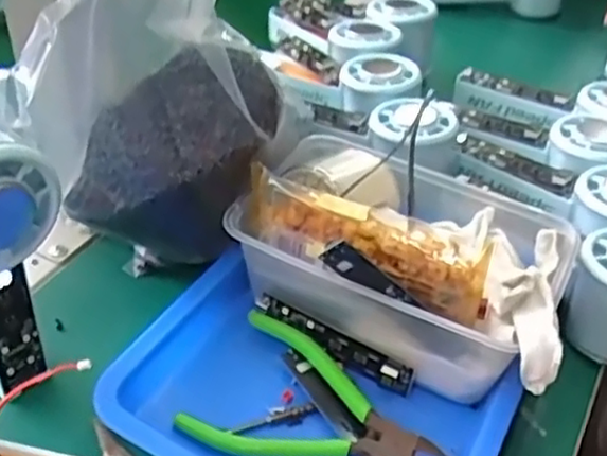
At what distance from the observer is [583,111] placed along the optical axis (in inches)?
19.95

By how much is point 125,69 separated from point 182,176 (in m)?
0.084

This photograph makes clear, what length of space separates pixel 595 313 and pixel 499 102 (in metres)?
0.221

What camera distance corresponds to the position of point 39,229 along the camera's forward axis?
0.993 ft

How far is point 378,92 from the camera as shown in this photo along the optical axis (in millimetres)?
500

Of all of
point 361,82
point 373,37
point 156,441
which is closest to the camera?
point 156,441

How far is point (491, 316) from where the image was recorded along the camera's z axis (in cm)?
35.0

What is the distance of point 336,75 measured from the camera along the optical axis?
1.763ft

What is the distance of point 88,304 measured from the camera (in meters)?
0.412

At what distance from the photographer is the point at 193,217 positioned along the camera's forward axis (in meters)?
0.383

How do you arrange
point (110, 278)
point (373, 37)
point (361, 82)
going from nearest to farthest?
1. point (110, 278)
2. point (361, 82)
3. point (373, 37)

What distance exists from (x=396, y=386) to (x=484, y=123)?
0.743ft

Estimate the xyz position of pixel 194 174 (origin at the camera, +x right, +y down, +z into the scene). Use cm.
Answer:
(-5.4, -2.6, 35.9)

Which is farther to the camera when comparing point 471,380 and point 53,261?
point 53,261

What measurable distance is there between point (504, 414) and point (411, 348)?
5.4 cm

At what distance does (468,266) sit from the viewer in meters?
0.334

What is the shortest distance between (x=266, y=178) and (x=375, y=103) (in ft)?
0.543

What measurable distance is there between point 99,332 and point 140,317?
25 mm

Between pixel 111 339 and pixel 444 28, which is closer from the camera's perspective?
pixel 111 339

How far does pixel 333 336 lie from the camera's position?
1.255ft

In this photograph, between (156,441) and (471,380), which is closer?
(156,441)

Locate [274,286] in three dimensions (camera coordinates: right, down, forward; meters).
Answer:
(-0.015, 0.031, 0.388)

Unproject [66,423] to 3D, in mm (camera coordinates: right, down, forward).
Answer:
(-121, 99, 367)
